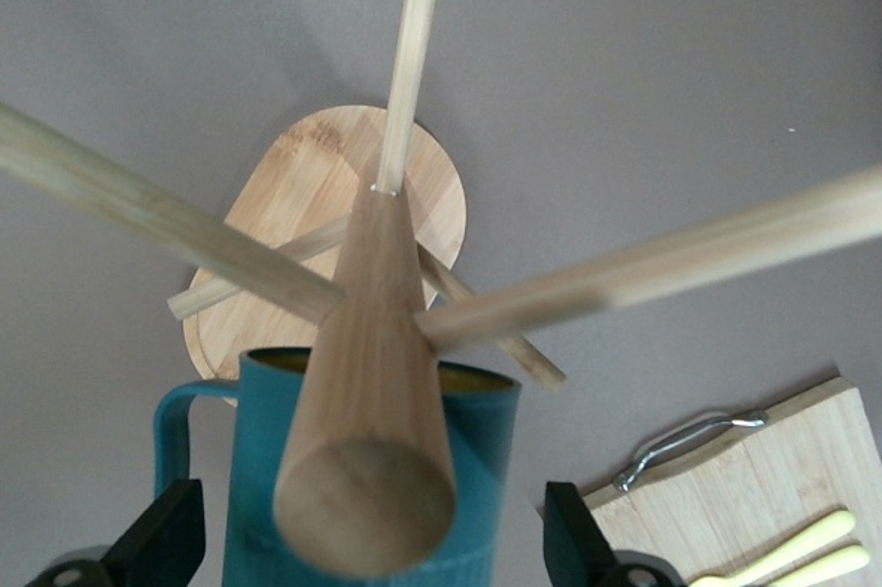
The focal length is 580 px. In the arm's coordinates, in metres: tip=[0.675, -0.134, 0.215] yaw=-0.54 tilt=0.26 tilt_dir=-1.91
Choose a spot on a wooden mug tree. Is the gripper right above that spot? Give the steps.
Wooden mug tree: at (364, 507)
Spot straight below the gripper: (374, 278)
Gap right in the image ≈ 0.002 m
Gap up in the image ≈ 0.063 m, ignoring height (the point only appears below the landing spot because of the viewpoint)
Image right, in the arm's axes = (cos(yaw), sin(yaw)) = (cos(-0.54), sin(-0.54)) = (0.858, -0.514)
Image up, in the arm's axes = (-sin(yaw), cos(yaw)) = (0.514, 0.858)
Move = gap right * image right + gap up * image up = 0.002 * (0.858, -0.514) + 0.063 * (0.514, 0.858) = (0.034, 0.053) m
Target = tip + move = (0.675, -0.134) + (0.034, 0.053) = (0.709, -0.081) m
Distance to move = sqrt(0.034^2 + 0.053^2) = 0.063 m
Lined up (within 0.02 m)? 0.063 >= 0.02, so no
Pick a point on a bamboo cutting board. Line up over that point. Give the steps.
Bamboo cutting board: at (714, 507)
Spot straight below the gripper: (374, 278)
Gap right in the image ≈ 0.247 m
Gap up in the image ≈ -0.185 m
Image right, in the arm's axes = (cos(yaw), sin(yaw)) = (cos(-0.54), sin(-0.54)) = (0.858, -0.514)
Image up, in the arm's axes = (-sin(yaw), cos(yaw)) = (0.514, 0.858)
Move = gap right * image right + gap up * image up = 0.247 * (0.858, -0.514) + (-0.185) * (0.514, 0.858) = (0.117, -0.286) m
Target = tip + move = (0.675, -0.134) + (0.117, -0.286) = (0.792, -0.420) m
Distance to move = sqrt(0.117^2 + (-0.286)^2) = 0.309 m
Lined up to begin with (within 0.02 m)? 0.309 >= 0.02, so no
